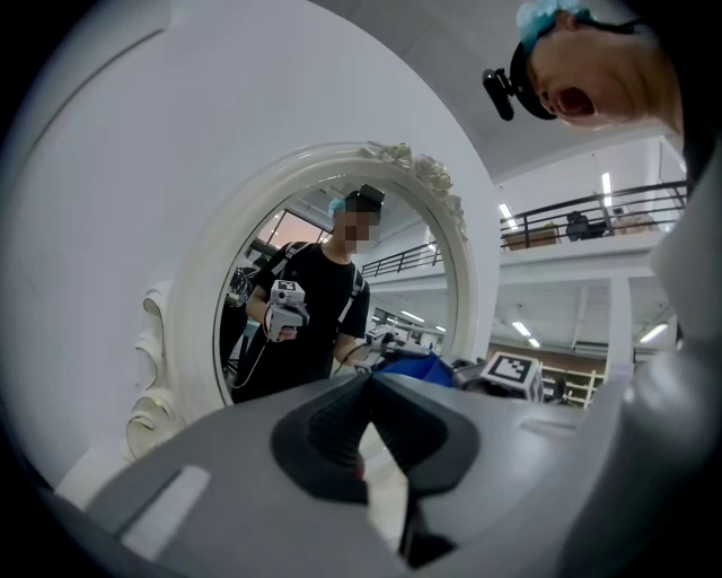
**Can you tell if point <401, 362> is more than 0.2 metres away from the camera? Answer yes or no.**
yes

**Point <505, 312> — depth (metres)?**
I'd say 3.415 metres.

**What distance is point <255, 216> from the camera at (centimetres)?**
About 17.8 centimetres from the camera.

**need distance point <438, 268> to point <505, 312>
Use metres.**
Just about 2.250 metres.

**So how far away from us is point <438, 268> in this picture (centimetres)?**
The depth is 303.5 centimetres.

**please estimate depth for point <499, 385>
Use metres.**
I'd estimate 0.171 metres.

